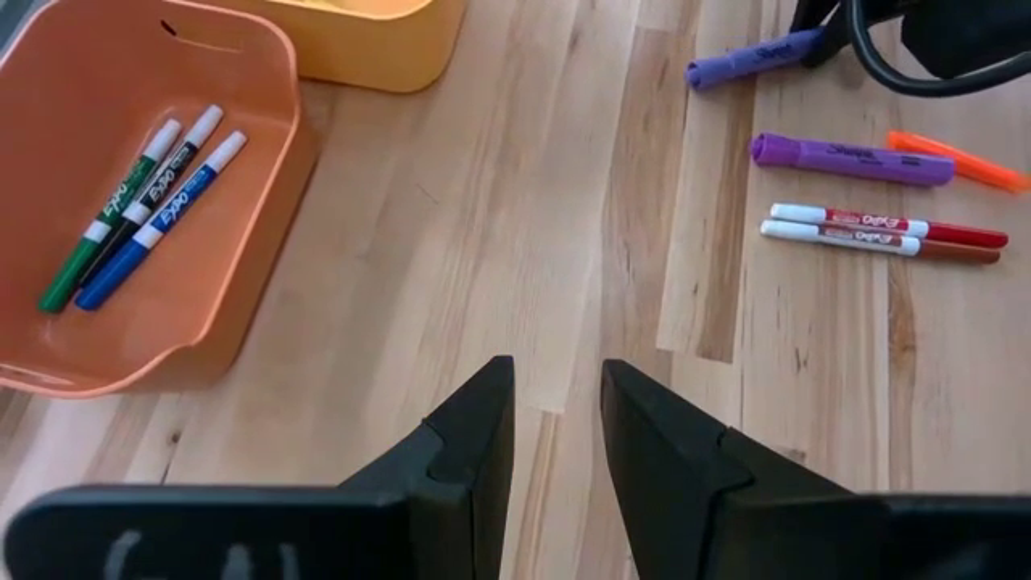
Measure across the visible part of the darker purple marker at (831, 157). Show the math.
Physical span ≈ 12.4 cm
Edges: (749, 147), (953, 174)
Span in pixels = √((953 - 749)² + (174 - 147)²) = 206 px
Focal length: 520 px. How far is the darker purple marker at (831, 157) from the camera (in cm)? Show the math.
Distance = focal length · physical span / span in pixels = 520 · 12.4 / 206 = 31.3 cm
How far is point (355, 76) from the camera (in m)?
0.333
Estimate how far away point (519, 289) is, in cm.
30.9
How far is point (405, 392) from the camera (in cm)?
29.0
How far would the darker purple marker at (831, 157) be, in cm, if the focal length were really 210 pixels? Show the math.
Distance = focal length · physical span / span in pixels = 210 · 12.4 / 206 = 12.6 cm
